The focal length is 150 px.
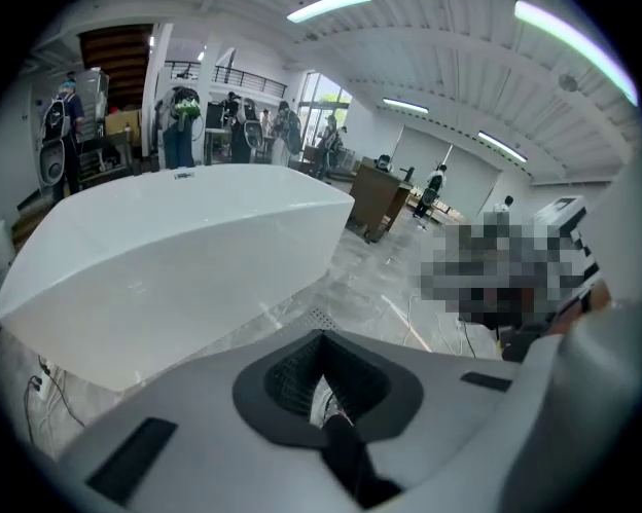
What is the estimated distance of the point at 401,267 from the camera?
57.94 inches

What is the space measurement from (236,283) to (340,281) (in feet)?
2.393

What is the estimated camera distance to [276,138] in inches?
91.40

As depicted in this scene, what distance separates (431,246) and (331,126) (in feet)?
10.871

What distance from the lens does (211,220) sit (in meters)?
0.312

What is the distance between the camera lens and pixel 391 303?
104.5cm

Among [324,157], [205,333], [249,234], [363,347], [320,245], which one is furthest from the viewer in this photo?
[324,157]

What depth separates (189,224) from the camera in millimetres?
279

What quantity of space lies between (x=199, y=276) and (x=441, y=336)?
144.5cm

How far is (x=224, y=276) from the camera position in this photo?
430mm

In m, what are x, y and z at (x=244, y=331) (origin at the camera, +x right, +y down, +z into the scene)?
(-0.349, 0.346, 0.633)

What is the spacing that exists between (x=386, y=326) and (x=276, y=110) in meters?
3.356

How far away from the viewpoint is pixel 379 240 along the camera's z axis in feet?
5.727

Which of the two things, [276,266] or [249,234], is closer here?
[249,234]

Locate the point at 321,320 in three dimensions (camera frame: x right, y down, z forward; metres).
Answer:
(0.003, 0.339, 0.793)

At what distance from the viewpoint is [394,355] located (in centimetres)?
6.8

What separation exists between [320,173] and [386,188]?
276.3 centimetres

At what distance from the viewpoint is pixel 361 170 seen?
55.31 inches

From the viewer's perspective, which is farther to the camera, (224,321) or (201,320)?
(224,321)

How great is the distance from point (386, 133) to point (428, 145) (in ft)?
4.241

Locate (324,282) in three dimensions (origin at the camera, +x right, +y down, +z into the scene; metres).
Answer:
(0.024, 0.171, 1.024)

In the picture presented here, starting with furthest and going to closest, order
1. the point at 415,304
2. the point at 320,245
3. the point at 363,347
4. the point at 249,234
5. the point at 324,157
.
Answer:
the point at 324,157
the point at 415,304
the point at 320,245
the point at 249,234
the point at 363,347

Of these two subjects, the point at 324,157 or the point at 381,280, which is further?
the point at 324,157
